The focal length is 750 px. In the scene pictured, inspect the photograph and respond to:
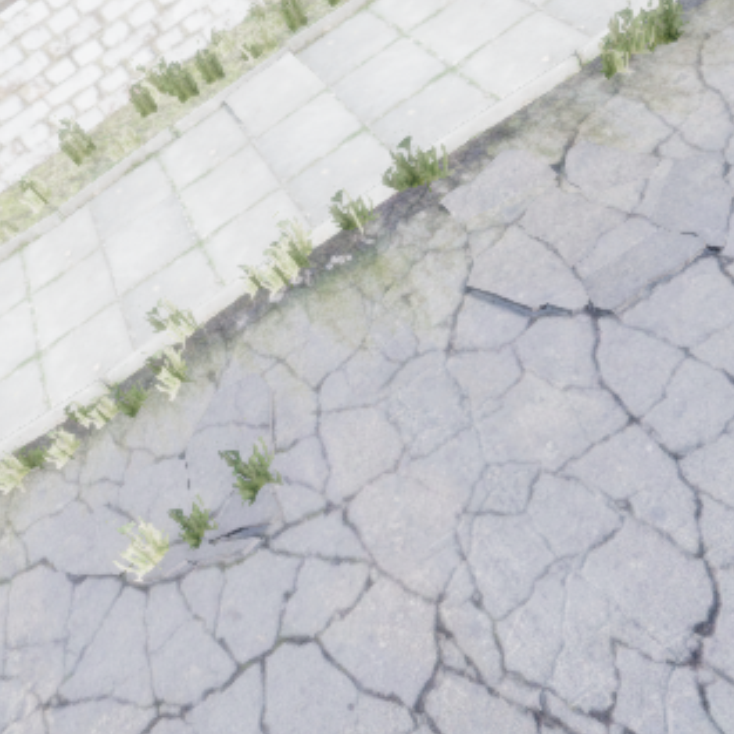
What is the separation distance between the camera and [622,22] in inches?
253

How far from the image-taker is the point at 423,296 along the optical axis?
19.1ft

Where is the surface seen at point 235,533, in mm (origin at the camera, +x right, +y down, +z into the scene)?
(-947, 1150, 5305)

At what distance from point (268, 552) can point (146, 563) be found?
0.95m

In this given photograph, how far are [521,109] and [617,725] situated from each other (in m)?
4.78

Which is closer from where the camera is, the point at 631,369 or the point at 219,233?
the point at 631,369

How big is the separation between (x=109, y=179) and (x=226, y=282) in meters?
2.85

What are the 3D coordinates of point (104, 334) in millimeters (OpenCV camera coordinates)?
(-2583, -336, 7094)

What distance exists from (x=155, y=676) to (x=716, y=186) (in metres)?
4.99

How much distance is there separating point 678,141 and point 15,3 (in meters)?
7.42

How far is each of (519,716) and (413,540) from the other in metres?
1.12

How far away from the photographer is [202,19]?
367 inches

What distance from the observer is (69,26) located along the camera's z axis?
866 centimetres

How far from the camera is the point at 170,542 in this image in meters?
5.48

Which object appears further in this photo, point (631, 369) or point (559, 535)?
point (631, 369)

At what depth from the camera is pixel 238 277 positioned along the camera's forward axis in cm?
656

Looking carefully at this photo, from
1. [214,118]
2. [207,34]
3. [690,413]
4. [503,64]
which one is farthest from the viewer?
[207,34]

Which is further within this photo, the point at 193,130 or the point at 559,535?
the point at 193,130

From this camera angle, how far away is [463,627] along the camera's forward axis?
14.5ft

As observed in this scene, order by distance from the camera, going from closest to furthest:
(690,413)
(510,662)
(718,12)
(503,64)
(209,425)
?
(510,662)
(690,413)
(209,425)
(718,12)
(503,64)

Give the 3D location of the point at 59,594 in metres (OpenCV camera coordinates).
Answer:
(-2.34, 1.70, 5.60)

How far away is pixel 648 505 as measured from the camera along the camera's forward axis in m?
4.41

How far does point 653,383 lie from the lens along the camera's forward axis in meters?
4.78
